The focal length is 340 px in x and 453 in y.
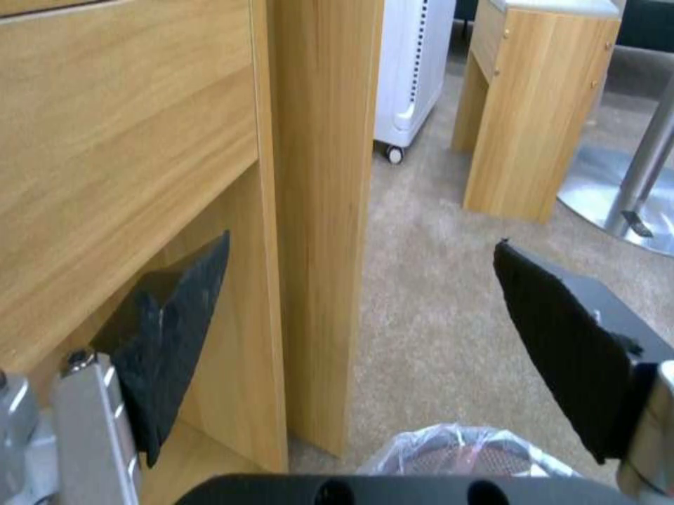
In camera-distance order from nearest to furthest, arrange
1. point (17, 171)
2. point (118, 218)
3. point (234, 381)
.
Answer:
point (17, 171), point (118, 218), point (234, 381)

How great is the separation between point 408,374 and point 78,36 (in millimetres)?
600

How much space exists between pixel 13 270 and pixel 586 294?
16.6 cm

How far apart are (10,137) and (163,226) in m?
0.066

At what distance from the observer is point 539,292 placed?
3.78 inches

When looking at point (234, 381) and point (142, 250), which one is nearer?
point (142, 250)

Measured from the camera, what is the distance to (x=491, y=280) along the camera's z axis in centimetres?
81.1

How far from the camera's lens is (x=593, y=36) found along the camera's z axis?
2.322ft

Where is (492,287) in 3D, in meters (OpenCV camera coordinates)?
(0.364, 0.056, 0.796)

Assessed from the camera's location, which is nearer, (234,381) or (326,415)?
(234,381)

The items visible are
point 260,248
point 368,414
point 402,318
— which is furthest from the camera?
point 402,318

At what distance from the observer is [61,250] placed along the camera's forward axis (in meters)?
0.118

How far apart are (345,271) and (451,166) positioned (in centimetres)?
95.7

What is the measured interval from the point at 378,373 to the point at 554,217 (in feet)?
2.337

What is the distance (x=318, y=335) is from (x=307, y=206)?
0.426ft

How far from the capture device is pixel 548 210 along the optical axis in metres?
0.905

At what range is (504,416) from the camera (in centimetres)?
57.4

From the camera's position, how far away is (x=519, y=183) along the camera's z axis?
2.894 ft

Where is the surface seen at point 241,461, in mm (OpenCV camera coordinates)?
(-111, 180, 395)

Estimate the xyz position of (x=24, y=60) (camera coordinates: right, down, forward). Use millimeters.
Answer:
(-93, -44, 100)

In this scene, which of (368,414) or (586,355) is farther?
(368,414)

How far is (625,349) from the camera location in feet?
0.237

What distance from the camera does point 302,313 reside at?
1.302ft
